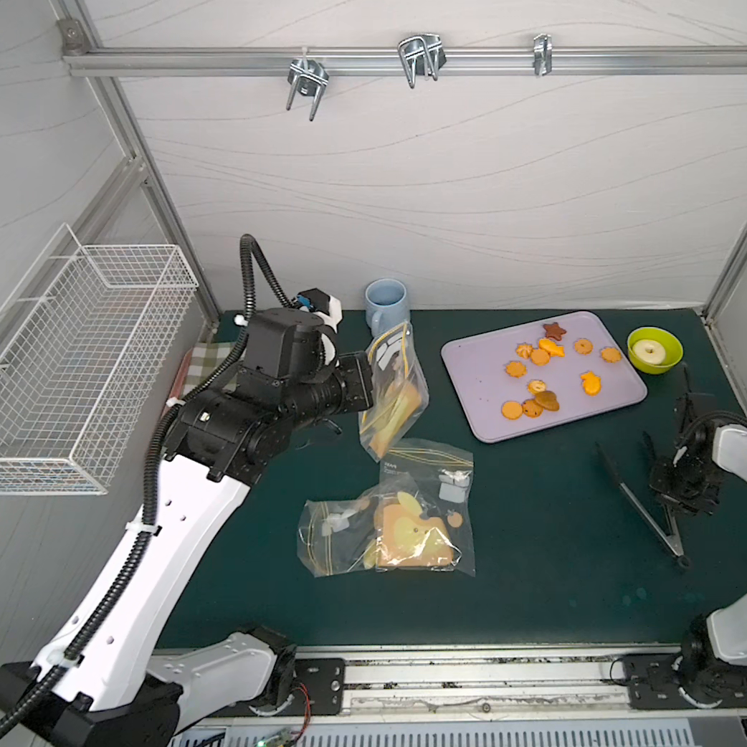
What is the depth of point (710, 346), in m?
1.187
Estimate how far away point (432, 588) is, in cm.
83.5
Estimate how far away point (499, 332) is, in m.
1.141
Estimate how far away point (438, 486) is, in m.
0.929
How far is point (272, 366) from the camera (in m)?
0.483
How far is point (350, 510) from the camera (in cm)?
89.3
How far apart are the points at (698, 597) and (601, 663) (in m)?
0.192
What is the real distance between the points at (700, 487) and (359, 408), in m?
0.547
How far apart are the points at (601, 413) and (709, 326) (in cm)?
45.6
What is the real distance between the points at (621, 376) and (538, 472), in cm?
31.1
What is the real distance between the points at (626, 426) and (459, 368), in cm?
35.6
